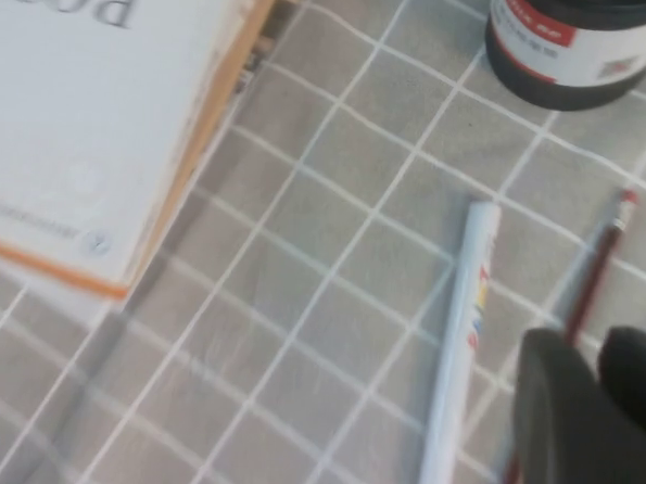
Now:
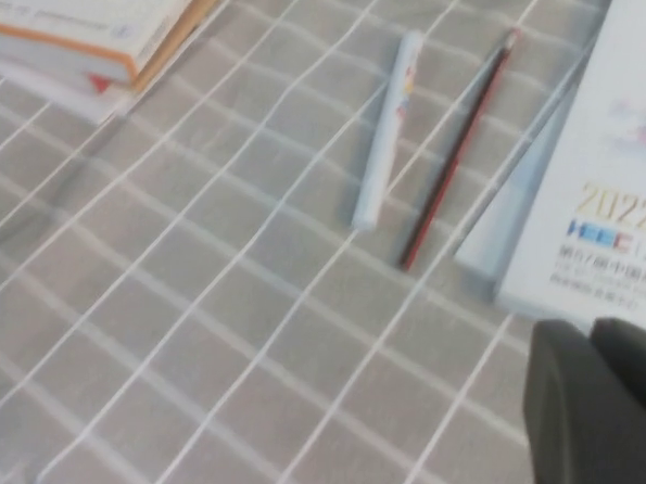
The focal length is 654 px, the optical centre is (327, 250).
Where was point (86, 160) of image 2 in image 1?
[85, 382]
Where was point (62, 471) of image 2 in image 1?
out of view
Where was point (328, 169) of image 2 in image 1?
[383, 413]
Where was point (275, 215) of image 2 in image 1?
[320, 474]
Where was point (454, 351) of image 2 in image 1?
out of view
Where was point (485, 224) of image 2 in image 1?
out of view
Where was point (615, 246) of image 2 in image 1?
out of view
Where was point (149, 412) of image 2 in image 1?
out of view
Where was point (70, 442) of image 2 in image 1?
out of view
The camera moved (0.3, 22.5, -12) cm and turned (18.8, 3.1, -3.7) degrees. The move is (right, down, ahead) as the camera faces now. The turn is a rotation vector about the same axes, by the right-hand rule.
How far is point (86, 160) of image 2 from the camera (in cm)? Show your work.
Match in image 1: (85, 382)
Lens distortion: small
Without the rotation = (85, 382) rotated by (-18.8, -3.1, 3.7) degrees = (-9, 616)
Parallax in y = 616 - 160 = 456 px
Pixels from centre = 616 - 250 = 366 px
Depth = (focal length * move down - pixels from centre * move ahead) / parallax = (654 * 22.5 - 366 * (-12)) / 456 = (14715 - (-4392)) / 456 = 19107 / 456 = 41.9 cm
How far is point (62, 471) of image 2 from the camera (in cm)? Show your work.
Match in image 1: out of view, so can't triangulate
Depth: about 32.0 cm
